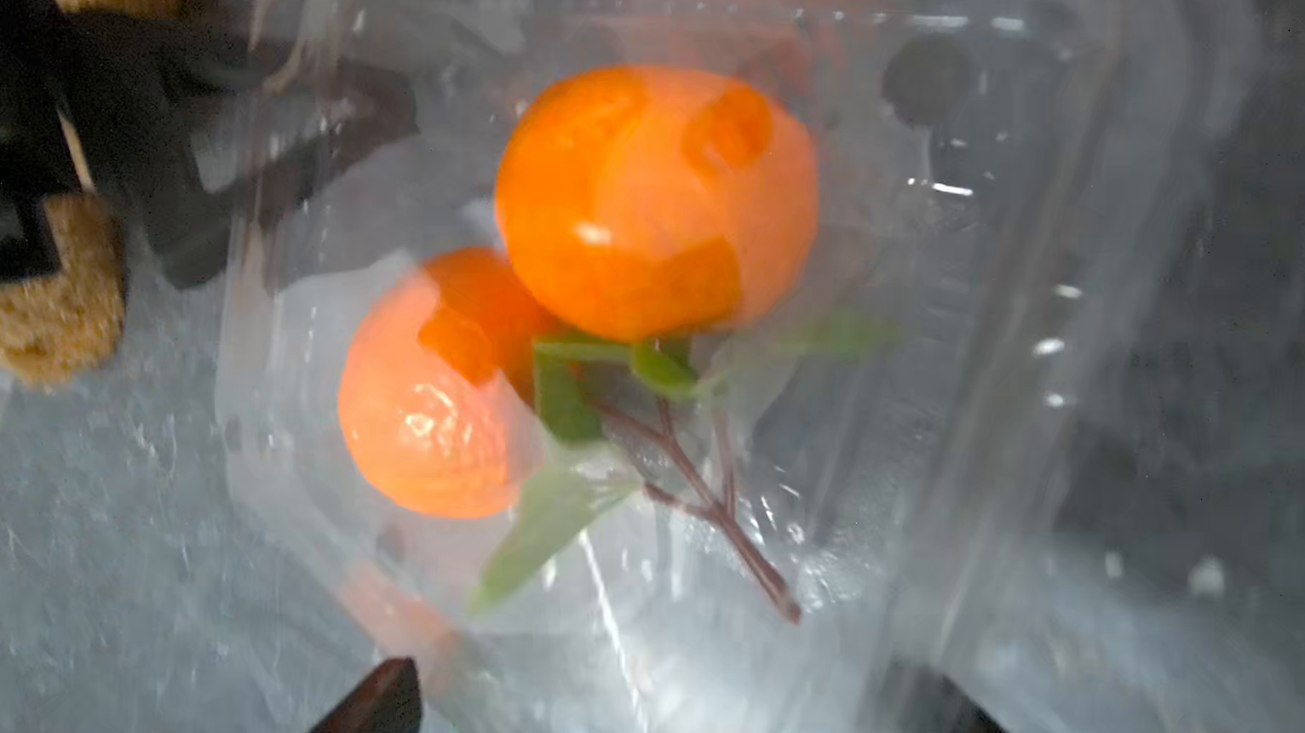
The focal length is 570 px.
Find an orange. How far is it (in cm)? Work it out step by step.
Location: (437, 363)
Endpoints: (344, 368), (529, 390)
Apparent size = √((529 - 344)² + (390 - 368)²) = 186 px
Actual size ≈ 4.7 cm
Distance from the camera = focal length · actual size / apparent size = 570 · 4.7 / 186 = 14.4 cm
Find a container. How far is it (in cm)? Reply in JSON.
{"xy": [1005, 58], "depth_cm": 13.6}
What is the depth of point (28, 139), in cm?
13.1
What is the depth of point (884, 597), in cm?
14.3
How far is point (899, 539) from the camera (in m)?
0.142
